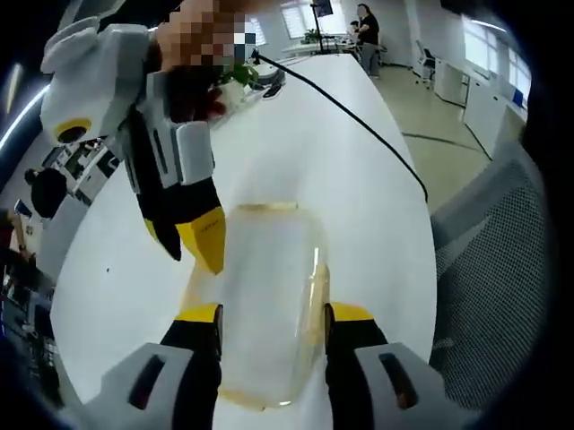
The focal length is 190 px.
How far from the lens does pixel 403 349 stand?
0.165ft

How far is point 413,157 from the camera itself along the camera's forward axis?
1.22 meters

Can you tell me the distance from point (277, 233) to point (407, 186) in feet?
0.69

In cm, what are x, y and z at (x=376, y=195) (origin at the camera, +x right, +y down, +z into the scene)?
(13.6, -3.0, 24.9)

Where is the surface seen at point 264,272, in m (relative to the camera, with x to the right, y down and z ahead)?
(-0.022, 0.069, 0.226)

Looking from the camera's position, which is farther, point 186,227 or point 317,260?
point 317,260

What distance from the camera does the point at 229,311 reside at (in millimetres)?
205

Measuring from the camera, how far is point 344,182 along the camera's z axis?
0.28 metres

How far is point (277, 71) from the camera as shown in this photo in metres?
0.64

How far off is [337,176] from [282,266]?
16.3 centimetres

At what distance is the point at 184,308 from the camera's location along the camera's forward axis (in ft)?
0.71

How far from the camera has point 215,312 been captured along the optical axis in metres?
0.09

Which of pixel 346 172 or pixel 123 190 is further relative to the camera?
pixel 123 190

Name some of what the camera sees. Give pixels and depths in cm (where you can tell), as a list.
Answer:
- green potted plant (241, 73): 45.9 cm
- yellow latch (315, 300)
- grey mesh office chair (493, 288)
- black cable (357, 117)

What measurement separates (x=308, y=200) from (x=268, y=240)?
0.08 m

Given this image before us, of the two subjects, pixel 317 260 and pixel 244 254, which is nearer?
pixel 317 260

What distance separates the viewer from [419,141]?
1302 mm

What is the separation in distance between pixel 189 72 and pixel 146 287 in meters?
0.32
